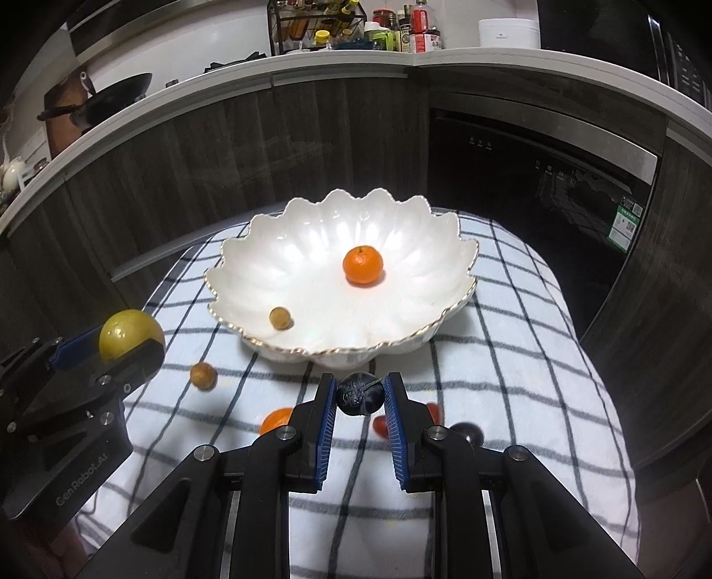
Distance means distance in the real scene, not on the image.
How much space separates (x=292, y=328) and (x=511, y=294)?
0.25 metres

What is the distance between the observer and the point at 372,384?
11.7cm

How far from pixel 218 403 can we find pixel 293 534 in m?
0.14

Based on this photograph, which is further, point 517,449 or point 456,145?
point 456,145

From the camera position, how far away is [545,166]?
37.0 centimetres

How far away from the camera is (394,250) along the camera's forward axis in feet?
1.17

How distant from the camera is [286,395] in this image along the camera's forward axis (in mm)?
228

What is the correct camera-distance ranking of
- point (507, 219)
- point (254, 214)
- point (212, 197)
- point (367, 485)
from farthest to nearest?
point (254, 214) → point (212, 197) → point (507, 219) → point (367, 485)

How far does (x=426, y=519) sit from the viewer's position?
0.466 ft

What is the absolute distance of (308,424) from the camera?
8.1 cm

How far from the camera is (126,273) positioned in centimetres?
56.7

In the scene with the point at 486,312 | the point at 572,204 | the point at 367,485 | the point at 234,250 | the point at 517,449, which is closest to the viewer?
the point at 517,449

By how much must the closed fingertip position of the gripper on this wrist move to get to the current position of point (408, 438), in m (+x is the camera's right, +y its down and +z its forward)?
(0.013, 0.002, -0.056)

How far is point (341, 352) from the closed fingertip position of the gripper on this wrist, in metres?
0.05

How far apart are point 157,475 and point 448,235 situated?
0.39 m

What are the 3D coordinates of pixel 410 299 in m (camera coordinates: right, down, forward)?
(0.055, -0.009, 0.293)

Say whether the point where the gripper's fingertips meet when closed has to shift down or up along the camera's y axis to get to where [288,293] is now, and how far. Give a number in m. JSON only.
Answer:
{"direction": "up", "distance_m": 0.053}

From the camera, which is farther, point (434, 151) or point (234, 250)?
point (434, 151)

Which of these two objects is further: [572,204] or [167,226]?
[167,226]

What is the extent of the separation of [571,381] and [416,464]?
0.23 m

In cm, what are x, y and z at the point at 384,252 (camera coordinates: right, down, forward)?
(3.4, -7.3, 36.1)

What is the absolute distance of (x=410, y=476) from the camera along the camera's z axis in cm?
6.0

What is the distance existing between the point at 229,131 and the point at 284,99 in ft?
0.49

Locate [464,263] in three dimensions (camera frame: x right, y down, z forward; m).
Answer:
(0.105, -0.044, 0.258)

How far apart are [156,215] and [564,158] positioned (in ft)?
2.93

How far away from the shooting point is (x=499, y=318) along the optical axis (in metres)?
0.27

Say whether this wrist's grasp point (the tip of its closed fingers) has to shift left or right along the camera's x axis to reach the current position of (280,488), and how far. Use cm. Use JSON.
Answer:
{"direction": "left", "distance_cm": 2.0}
